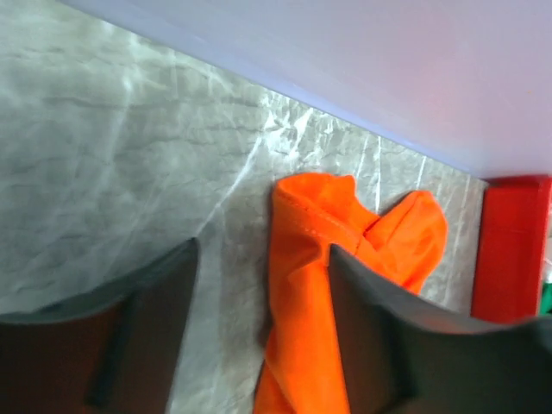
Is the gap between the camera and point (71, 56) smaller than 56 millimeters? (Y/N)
N
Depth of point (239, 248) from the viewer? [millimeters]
Approx. 172 millimeters
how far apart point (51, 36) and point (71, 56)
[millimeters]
Approx. 7 millimeters
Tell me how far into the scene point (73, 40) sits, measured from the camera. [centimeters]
Approx. 11.3 centimeters
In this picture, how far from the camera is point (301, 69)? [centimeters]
Approx. 15.6 centimeters
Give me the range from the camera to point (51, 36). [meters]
Approx. 0.108 meters
